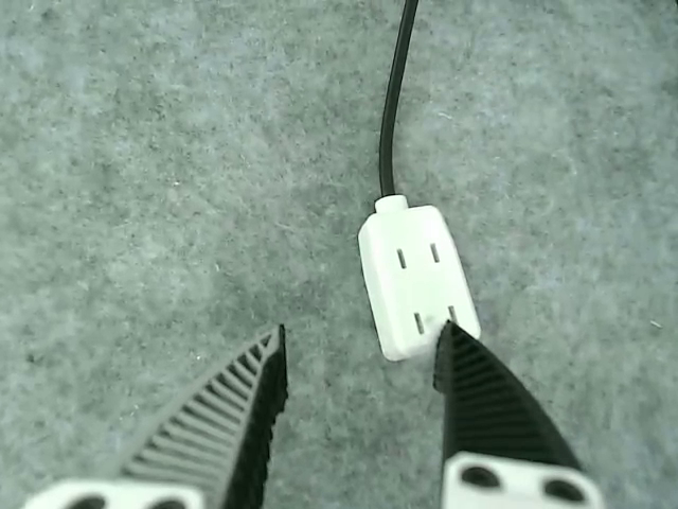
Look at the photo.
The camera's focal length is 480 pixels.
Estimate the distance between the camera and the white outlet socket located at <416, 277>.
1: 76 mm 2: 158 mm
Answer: 2
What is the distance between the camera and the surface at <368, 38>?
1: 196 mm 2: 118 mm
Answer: 1
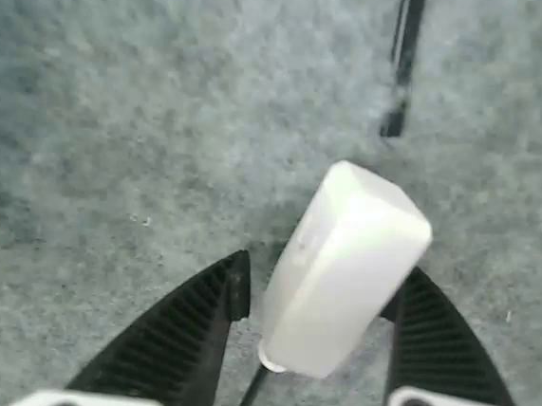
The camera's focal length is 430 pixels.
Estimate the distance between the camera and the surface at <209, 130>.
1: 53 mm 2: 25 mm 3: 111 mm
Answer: 3
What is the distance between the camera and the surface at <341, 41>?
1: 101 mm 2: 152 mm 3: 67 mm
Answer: 1
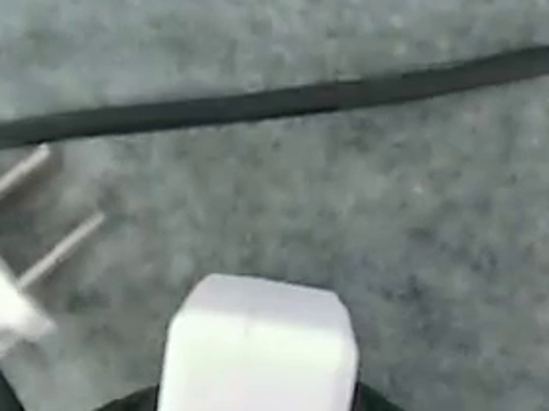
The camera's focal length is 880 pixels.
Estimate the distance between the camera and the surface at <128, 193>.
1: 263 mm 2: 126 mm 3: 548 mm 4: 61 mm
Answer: 2
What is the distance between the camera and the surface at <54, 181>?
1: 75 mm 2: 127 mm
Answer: 2
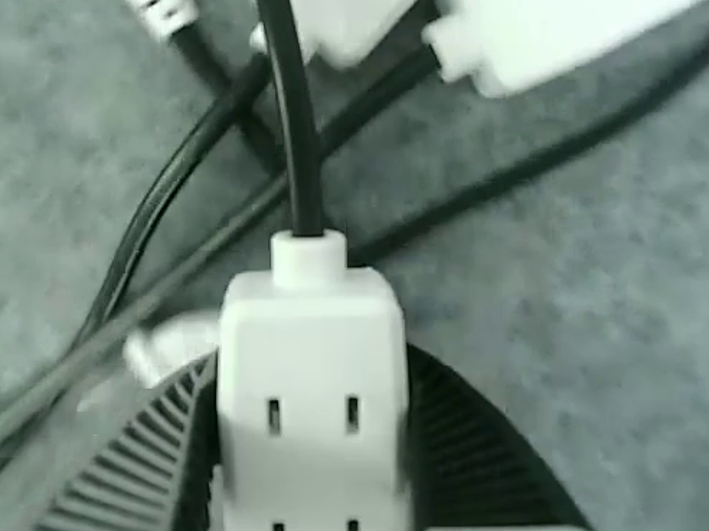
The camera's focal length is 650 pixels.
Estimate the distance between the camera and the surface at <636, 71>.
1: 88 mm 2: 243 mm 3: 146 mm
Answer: 3
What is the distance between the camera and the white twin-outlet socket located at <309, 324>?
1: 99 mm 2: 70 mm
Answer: 1
